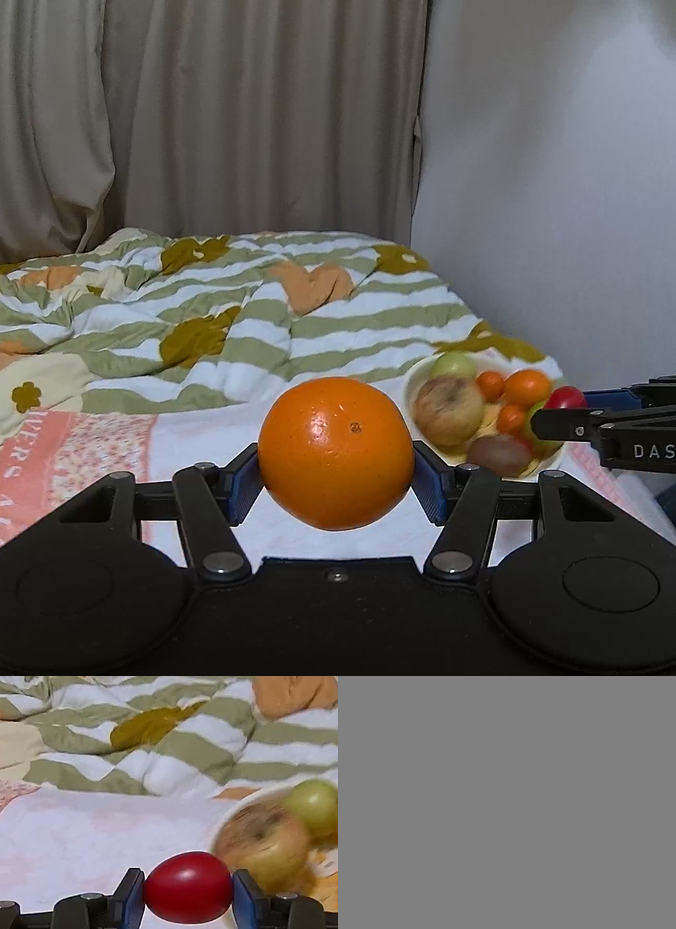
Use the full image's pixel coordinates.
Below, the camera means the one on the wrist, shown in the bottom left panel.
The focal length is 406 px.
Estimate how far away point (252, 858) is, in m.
0.290
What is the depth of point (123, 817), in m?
0.421
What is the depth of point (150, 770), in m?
0.699
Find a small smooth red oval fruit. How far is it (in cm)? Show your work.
Position in the image: (187, 887)
Endpoints: (188, 852), (188, 924)
Size in the image = 924 - 852 = 72 px
True size ≈ 2.5 cm
Distance = focal length × true size / size in the image = 406 × 2.5 / 72 = 14.1 cm
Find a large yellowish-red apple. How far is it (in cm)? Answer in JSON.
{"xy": [262, 844], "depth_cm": 29.3}
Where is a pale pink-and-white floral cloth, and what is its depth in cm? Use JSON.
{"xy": [51, 851], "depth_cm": 39.0}
